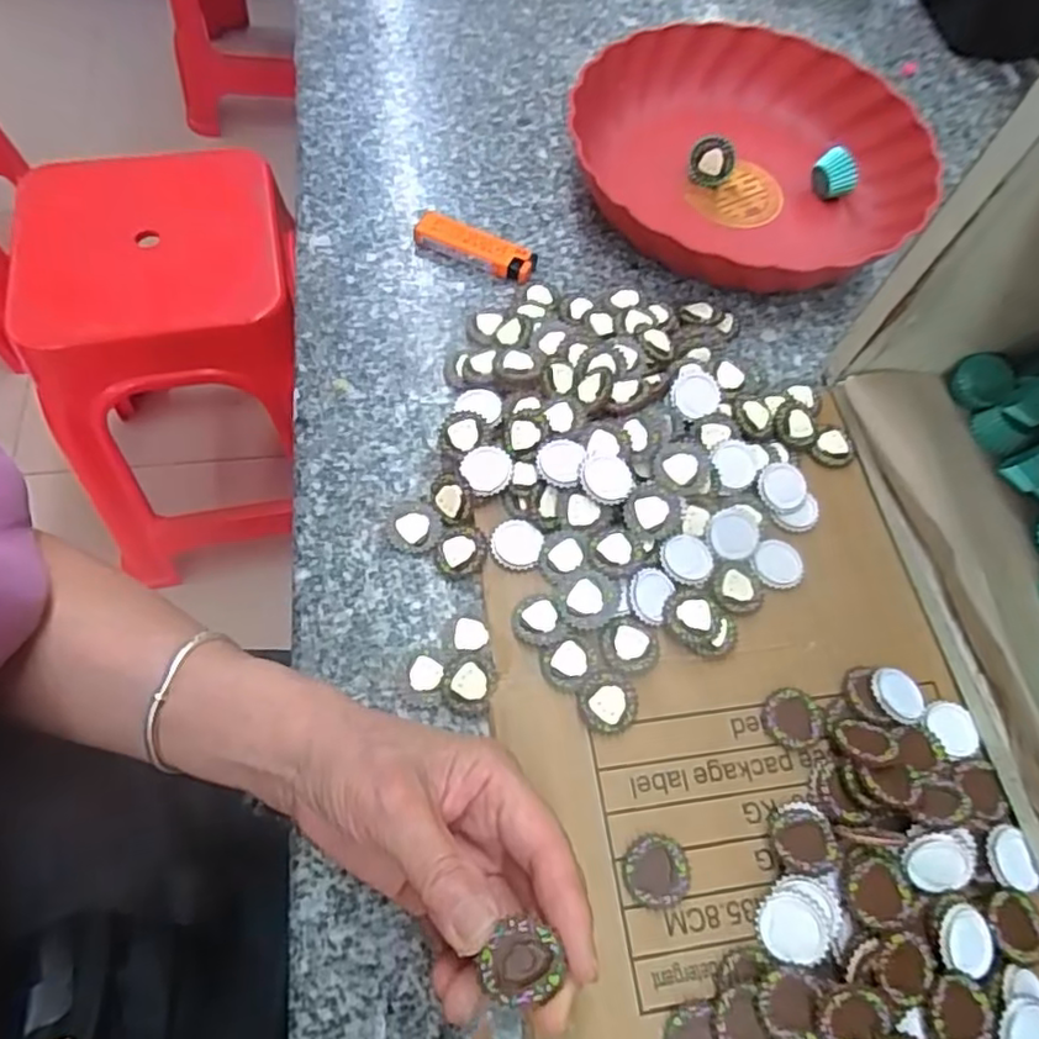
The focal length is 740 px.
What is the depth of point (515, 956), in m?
0.230
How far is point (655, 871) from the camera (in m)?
0.314
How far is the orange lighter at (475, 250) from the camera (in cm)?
48.2
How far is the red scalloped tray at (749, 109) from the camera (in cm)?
51.1
